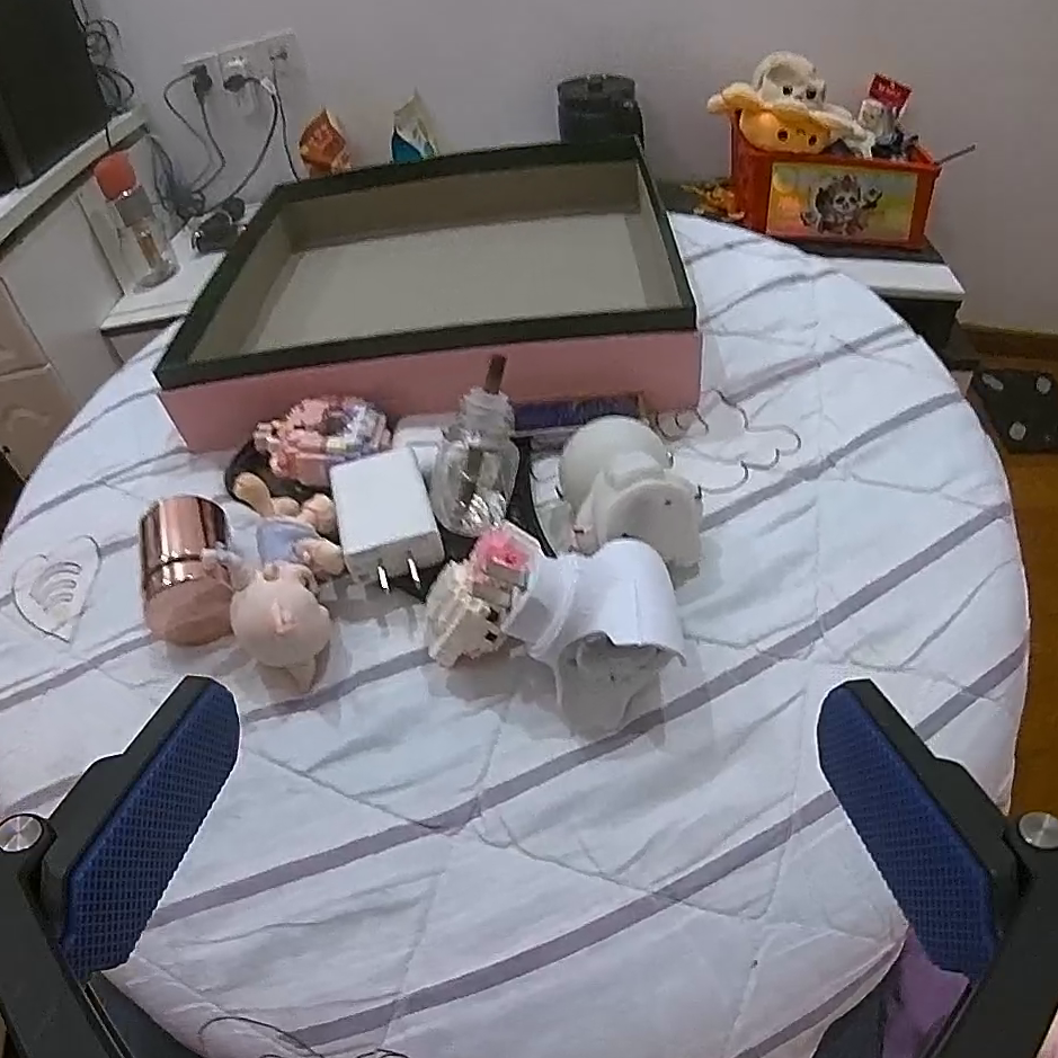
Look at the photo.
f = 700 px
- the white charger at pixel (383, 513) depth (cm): 28
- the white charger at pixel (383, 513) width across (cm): 4
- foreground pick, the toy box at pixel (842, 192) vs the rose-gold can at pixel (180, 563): rose-gold can
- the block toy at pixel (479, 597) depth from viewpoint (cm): 24
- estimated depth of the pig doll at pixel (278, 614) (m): 0.25
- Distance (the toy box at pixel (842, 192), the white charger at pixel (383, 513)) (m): 0.99
